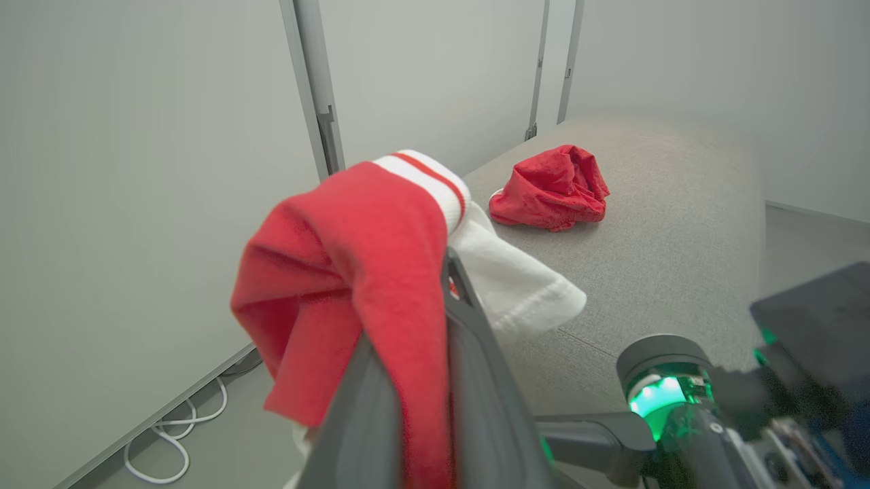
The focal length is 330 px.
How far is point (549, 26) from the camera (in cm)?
125.5
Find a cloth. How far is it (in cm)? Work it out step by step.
Position in the image: (554, 192)
Edge pixels: (489, 205), (602, 178)
Apparent size = √((602 − 489)² + (205 − 178)²) = 116 px
True size ≈ 16.6 cm
Distance = focal length × true size / apparent size = 330 × 16.6 / 116 = 47.2 cm
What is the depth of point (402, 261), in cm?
7.8
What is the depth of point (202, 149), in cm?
51.7
